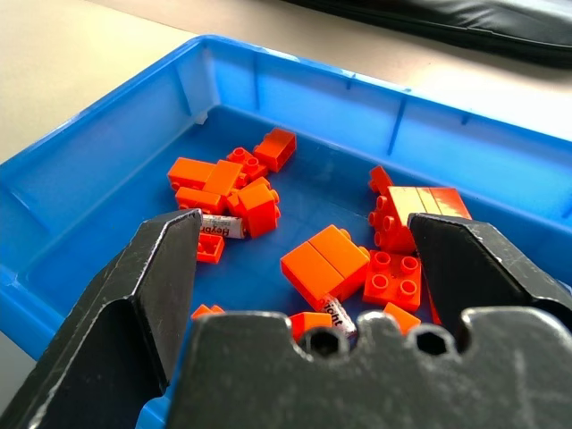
Estimate the small orange block at pixel (x=277, y=147)'s real width, not how big it looks in the image.
2.3 centimetres
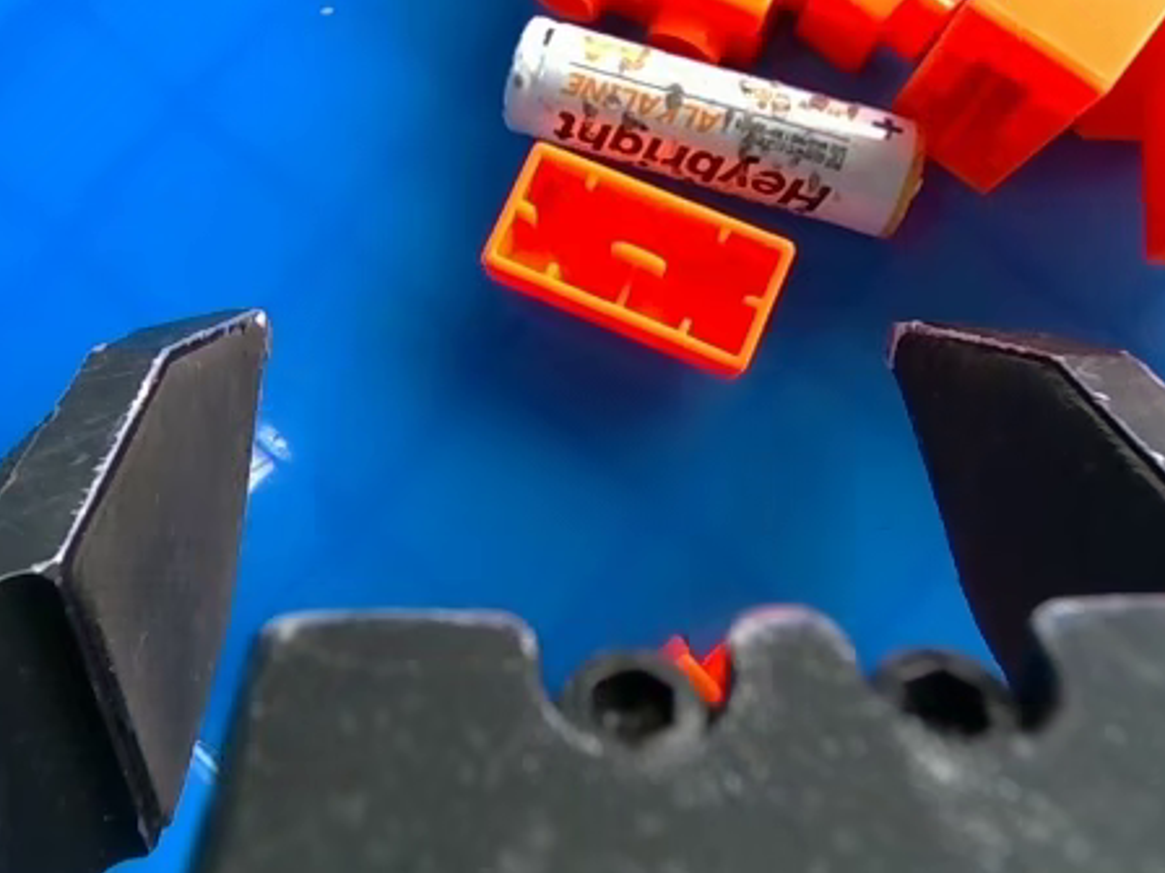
Estimate the battery's real width, not how big it looks in the image.
1.3 centimetres
